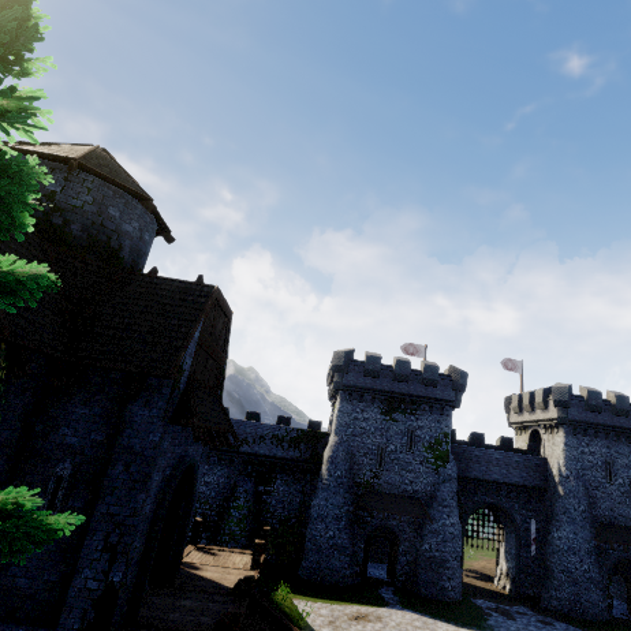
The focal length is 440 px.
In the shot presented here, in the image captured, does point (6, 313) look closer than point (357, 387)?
Yes

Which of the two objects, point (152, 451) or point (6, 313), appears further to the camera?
point (152, 451)

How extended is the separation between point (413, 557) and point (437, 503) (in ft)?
14.2

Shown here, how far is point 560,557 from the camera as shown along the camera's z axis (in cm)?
3399

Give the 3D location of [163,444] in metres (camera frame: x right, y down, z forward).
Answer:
(-3.78, 3.27, 11.92)

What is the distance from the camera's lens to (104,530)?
1099 cm

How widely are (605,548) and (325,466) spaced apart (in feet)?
77.6

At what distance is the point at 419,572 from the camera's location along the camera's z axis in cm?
3337

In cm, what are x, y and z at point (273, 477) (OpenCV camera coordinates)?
(-320, 1361, 3859)

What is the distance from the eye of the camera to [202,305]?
13731 millimetres

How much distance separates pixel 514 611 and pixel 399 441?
14.1m

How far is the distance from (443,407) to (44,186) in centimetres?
3213

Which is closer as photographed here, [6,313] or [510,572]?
[6,313]

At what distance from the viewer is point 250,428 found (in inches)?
1542

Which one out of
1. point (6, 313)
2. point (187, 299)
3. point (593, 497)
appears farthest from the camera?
point (593, 497)

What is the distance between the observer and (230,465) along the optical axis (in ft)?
127

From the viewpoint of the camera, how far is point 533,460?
3871cm

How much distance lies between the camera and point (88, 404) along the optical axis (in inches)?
470

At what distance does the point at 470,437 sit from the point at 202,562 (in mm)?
32356

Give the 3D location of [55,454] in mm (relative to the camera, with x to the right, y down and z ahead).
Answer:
(-6191, 3320, 11623)

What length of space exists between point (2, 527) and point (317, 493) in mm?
34824

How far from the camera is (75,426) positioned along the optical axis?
38.7ft

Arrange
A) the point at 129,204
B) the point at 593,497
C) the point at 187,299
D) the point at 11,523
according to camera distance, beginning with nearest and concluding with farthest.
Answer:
the point at 11,523
the point at 187,299
the point at 129,204
the point at 593,497
